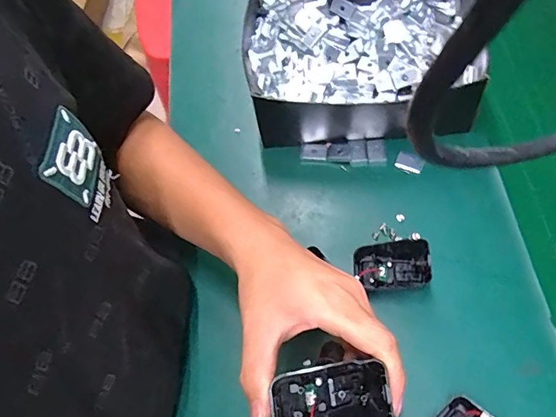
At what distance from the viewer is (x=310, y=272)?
295 mm

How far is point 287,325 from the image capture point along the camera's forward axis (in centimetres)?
28.2

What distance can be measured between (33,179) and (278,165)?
0.998 ft

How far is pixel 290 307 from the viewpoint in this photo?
28.4 centimetres

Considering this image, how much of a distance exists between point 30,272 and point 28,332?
2.8 cm

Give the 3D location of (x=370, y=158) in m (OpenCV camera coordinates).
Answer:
(0.100, -0.054, 0.484)

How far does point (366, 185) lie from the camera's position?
1.570 ft

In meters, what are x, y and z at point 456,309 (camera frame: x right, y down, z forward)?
(0.163, 0.092, 0.400)

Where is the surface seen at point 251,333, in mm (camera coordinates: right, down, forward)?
(-15, 78, 286)

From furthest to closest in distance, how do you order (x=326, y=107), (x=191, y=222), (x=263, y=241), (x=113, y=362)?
(x=326, y=107) → (x=191, y=222) → (x=263, y=241) → (x=113, y=362)

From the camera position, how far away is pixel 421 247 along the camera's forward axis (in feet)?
1.300

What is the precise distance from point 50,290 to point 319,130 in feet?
1.031

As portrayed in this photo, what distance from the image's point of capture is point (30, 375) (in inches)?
8.90

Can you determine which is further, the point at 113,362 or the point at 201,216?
the point at 201,216

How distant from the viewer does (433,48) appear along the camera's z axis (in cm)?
51.7

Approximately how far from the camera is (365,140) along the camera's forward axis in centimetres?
49.3

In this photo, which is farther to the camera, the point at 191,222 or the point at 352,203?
the point at 352,203

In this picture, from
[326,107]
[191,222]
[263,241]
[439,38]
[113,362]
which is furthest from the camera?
[439,38]

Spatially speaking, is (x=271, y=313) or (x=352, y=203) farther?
(x=352, y=203)

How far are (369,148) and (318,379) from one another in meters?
0.278

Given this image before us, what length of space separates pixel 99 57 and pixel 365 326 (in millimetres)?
267

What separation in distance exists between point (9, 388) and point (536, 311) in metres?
0.388

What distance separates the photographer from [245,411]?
15.54 inches
